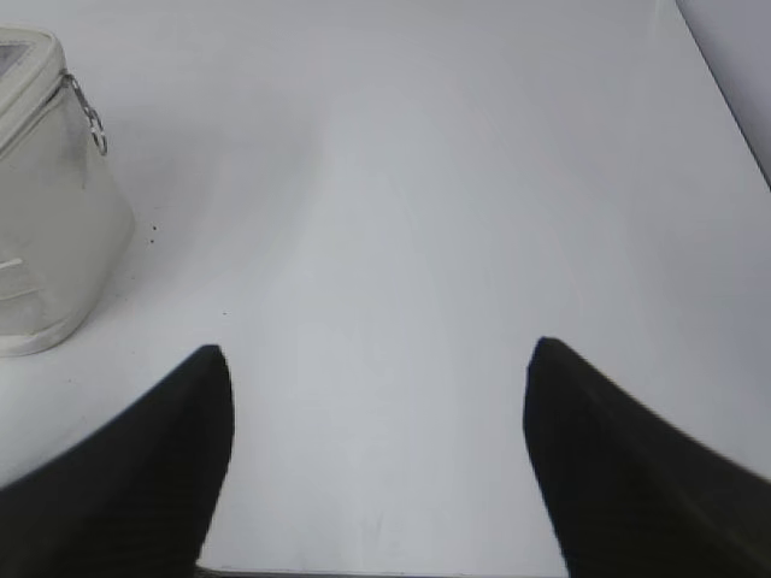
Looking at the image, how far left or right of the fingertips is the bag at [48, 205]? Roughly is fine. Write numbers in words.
left: eighteen centimetres
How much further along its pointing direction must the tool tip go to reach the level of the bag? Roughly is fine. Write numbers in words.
twenty-two centimetres
